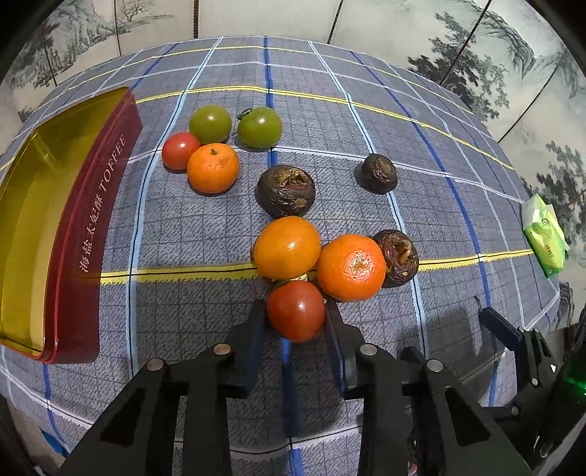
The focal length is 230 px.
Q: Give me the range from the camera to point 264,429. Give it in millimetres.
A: 97
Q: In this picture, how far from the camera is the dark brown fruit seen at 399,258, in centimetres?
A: 13.3
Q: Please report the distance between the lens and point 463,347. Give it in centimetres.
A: 13.8
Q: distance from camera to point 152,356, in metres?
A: 0.103
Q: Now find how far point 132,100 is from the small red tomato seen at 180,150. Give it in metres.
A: 0.099
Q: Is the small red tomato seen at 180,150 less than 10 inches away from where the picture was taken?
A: yes
